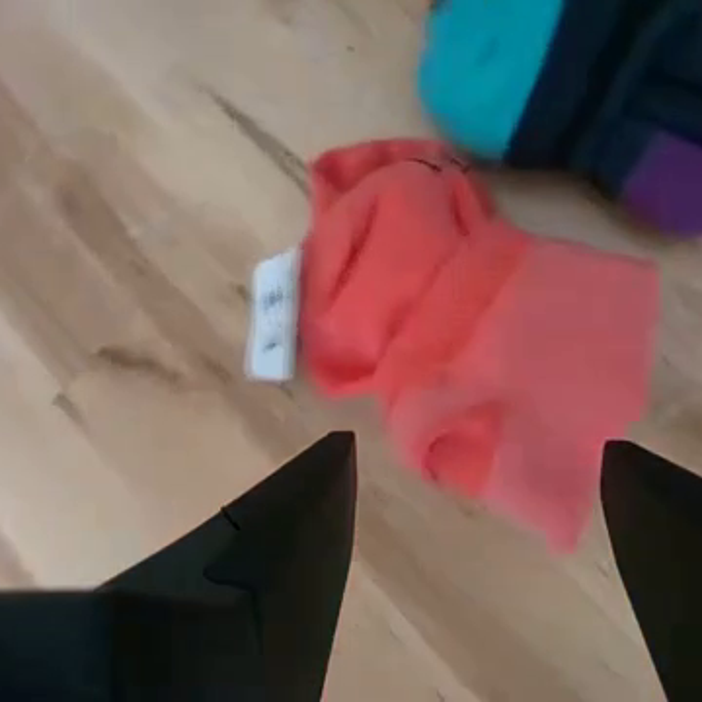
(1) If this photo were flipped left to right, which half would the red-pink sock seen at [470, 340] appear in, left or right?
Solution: Left
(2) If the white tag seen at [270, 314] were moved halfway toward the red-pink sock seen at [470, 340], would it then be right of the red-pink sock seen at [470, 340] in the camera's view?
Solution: No
